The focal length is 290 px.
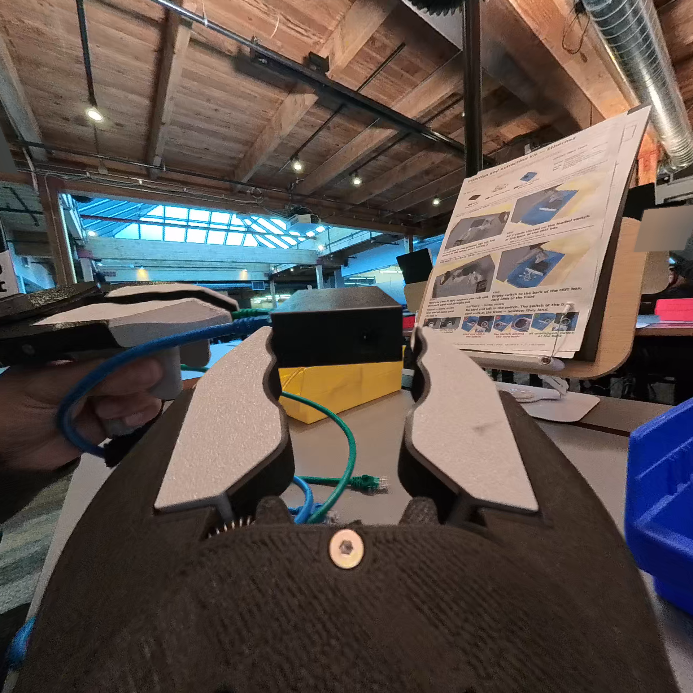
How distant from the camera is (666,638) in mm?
159

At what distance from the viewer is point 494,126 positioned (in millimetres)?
4004

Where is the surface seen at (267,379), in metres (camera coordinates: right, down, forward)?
(-0.026, 0.011, 0.095)

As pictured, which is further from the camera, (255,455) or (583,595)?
(255,455)

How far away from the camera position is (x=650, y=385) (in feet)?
5.45

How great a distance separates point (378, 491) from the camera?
30.8 centimetres

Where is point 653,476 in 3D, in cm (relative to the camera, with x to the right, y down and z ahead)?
(19.5, 8.3, 18.5)

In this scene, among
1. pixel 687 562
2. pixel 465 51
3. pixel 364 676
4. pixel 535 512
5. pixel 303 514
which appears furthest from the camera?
pixel 465 51

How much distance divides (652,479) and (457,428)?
20.6cm

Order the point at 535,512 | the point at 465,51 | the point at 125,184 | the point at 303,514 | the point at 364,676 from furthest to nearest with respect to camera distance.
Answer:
the point at 125,184 > the point at 465,51 > the point at 303,514 > the point at 535,512 > the point at 364,676

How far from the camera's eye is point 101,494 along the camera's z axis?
62 millimetres

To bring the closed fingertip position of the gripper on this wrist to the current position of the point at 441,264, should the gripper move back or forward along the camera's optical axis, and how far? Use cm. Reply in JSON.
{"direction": "forward", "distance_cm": 48.1}

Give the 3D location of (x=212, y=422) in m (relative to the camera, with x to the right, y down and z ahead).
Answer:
(-0.036, 0.020, 0.078)

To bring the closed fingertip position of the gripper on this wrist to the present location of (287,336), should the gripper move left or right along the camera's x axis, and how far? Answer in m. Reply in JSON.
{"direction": "left", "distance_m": 0.025}

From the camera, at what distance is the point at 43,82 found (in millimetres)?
2997

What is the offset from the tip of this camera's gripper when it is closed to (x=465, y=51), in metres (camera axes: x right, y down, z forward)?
(0.346, -0.850, 0.702)

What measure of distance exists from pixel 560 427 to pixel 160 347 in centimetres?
50.2

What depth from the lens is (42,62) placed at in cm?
278.3

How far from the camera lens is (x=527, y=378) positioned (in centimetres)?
207.2

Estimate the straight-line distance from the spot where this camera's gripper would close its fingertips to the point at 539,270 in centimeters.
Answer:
45.3

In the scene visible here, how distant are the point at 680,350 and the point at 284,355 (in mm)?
1775

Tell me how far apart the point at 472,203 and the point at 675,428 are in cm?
57.6

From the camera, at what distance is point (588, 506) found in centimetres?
6.0

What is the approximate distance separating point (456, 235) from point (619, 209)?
269 mm

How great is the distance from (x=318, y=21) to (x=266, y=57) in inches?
24.58

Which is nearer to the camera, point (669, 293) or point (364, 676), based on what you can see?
point (364, 676)

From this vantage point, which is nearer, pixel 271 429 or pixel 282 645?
pixel 282 645
